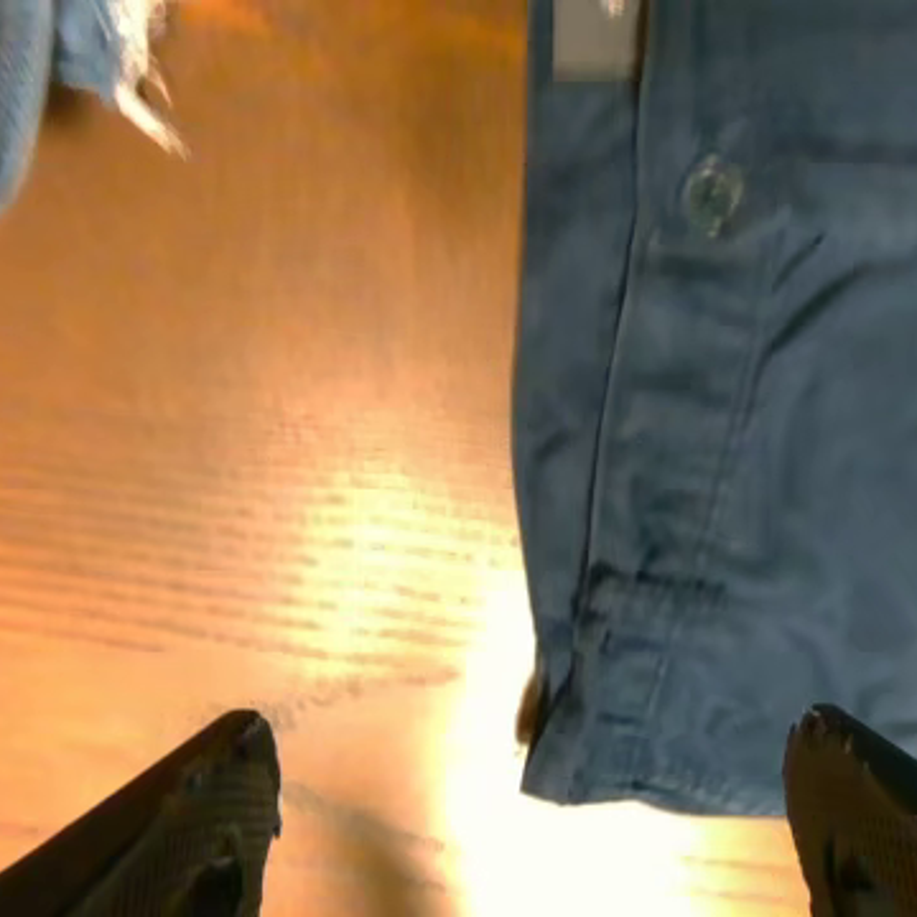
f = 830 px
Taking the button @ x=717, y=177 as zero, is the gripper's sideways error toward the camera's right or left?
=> left
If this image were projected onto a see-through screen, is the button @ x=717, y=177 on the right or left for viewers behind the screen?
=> left
